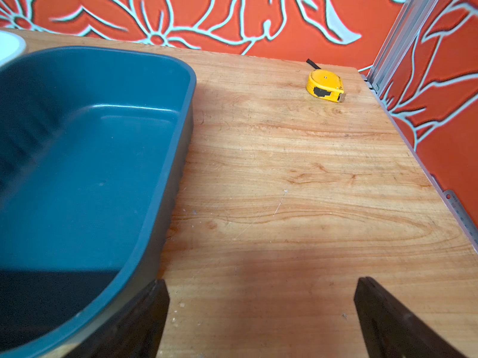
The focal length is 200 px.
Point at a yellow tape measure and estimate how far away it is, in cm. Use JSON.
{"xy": [324, 85], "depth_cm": 32.6}
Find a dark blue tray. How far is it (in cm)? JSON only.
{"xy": [73, 161], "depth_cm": 19.9}
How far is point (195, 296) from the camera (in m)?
0.149
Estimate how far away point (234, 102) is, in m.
0.302
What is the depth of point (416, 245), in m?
0.199
